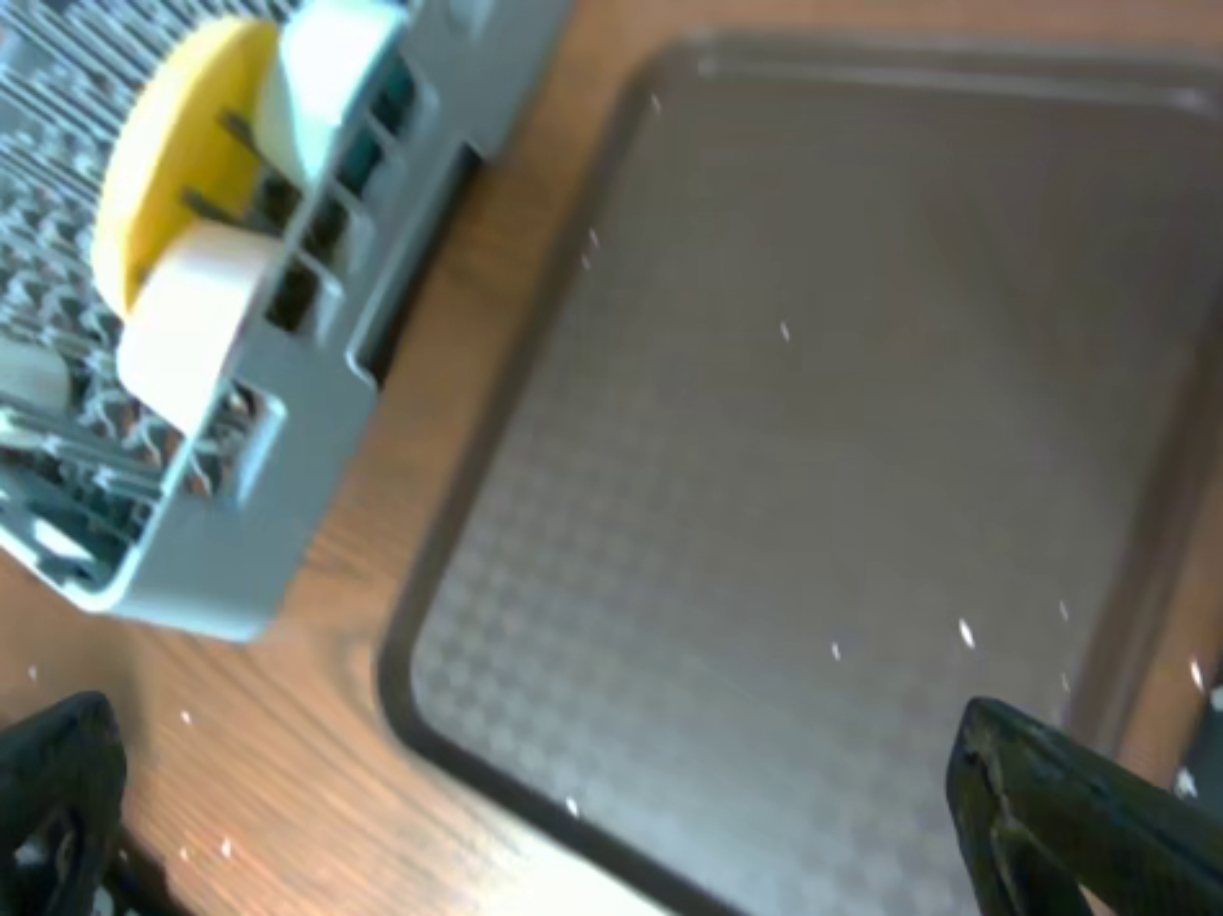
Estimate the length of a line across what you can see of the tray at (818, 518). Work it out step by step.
Actual span ≈ 30.1 cm
Edges: (541, 302), (1171, 578)
Span in pixels = √((1171 − 541)² + (578 − 302)²) = 688 px
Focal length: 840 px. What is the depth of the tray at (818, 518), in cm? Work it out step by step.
Distance = focal length × actual span / span in pixels = 840 × 30.1 / 688 = 36.8 cm
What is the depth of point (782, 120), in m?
0.425
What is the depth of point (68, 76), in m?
0.697
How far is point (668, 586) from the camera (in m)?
0.383
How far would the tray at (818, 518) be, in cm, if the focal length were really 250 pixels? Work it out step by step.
Distance = focal length × actual span / span in pixels = 250 × 30.1 / 688 = 10.9 cm
